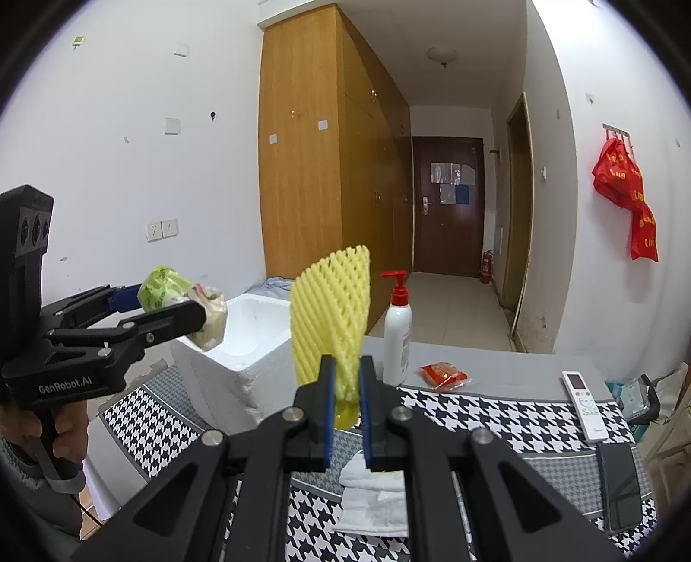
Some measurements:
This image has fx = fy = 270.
farthest of pixel (300, 139) and pixel (161, 171) ... pixel (300, 139)
Distance (pixel (224, 122), pixel (161, 171)) ... 527 millimetres
larger camera distance pixel (162, 244) or pixel (224, 122) ... pixel (224, 122)
